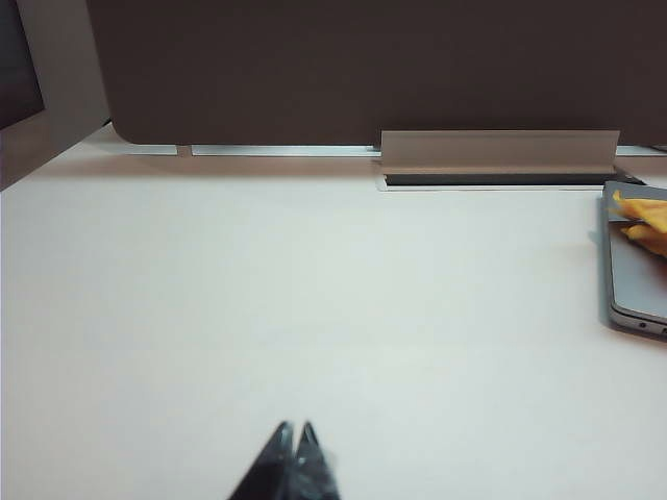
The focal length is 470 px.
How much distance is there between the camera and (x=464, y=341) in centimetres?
37.0

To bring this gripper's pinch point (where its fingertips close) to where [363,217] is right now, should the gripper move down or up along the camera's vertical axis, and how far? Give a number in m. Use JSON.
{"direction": "up", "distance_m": 0.079}

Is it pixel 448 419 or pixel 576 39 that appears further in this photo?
pixel 576 39

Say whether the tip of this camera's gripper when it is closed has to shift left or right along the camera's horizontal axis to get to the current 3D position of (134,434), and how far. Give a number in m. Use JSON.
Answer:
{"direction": "left", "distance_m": 0.117}

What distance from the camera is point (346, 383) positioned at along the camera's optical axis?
32.7 centimetres

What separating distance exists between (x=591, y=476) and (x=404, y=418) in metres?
0.108

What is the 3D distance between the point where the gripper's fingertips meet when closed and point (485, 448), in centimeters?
22.4

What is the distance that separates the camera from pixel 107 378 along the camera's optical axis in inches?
13.01

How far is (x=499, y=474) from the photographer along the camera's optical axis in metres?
0.267

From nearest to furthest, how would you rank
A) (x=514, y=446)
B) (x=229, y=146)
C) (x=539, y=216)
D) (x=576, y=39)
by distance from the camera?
1. (x=514, y=446)
2. (x=539, y=216)
3. (x=576, y=39)
4. (x=229, y=146)

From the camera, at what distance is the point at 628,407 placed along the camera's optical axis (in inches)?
12.24

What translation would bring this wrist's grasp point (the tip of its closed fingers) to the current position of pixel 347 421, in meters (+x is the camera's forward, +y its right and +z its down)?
(0.204, 0.013, 0.070)

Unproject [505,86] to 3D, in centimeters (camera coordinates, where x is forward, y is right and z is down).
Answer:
(72.6, 25.0, -25.1)

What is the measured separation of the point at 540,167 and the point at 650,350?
18.11 inches

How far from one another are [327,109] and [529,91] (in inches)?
12.29

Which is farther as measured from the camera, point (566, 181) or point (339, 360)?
point (566, 181)

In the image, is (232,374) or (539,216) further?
(539,216)

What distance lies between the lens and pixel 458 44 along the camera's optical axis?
691 mm

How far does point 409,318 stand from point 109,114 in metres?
0.596

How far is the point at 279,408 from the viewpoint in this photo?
307 millimetres

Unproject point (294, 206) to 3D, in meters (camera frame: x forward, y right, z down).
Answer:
(0.600, -0.061, -0.057)

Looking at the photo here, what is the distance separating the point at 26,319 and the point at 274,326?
0.671 feet

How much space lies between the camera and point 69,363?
0.344 metres

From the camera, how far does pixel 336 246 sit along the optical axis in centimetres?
50.8

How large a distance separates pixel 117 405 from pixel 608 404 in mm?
321

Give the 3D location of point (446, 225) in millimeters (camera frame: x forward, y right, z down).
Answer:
(557, 123, -30)

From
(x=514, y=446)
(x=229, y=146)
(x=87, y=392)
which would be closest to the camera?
(x=514, y=446)
